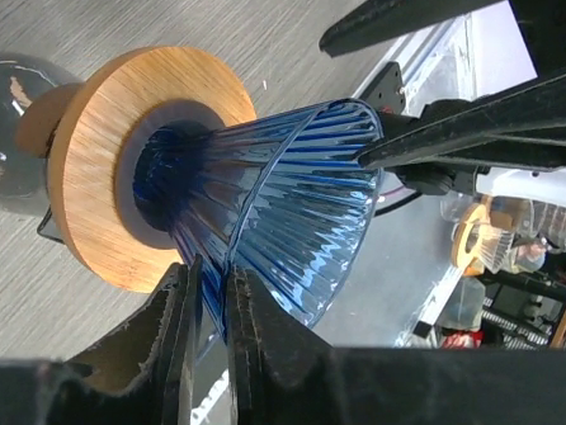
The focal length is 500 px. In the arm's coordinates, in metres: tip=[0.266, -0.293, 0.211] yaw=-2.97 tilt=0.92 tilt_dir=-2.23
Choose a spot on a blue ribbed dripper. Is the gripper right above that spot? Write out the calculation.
Blue ribbed dripper: pixel (292, 183)
Where the gripper would land: (113, 229)
Gap right in the picture ≈ 0.058 m
Gap up in the picture ≈ 0.014 m
Picture right, in the arm's axes = (cos(yaw), sin(yaw)) = (cos(-2.97), sin(-2.97)) = (-0.985, -0.171)
Picture up, in the arm's axes = (-sin(yaw), cos(yaw)) = (0.171, -0.985)
Move = gap right × picture right + gap up × picture up = 0.058 × (-0.985, -0.171) + 0.014 × (0.171, -0.985) = (-0.055, -0.024) m
Goal = tip + move = (0.266, -0.293) + (-0.055, -0.024) = (0.211, -0.317) m
Length of the move = √((-0.055)² + (-0.024)²) = 0.060 m
Lined up (within 0.02 m)? 0.060 ≥ 0.02, so no
